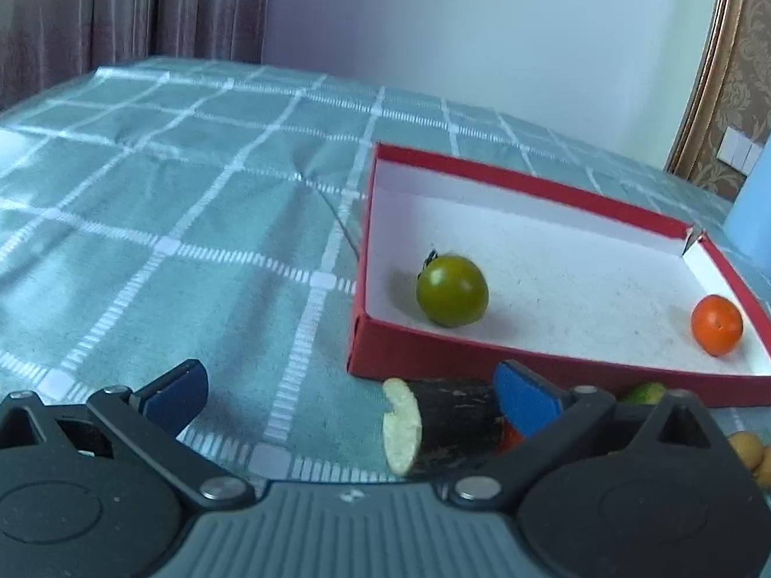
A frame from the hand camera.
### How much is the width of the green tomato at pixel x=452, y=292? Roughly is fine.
Approx. 3 centimeters.

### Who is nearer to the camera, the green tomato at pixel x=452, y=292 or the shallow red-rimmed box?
The green tomato.

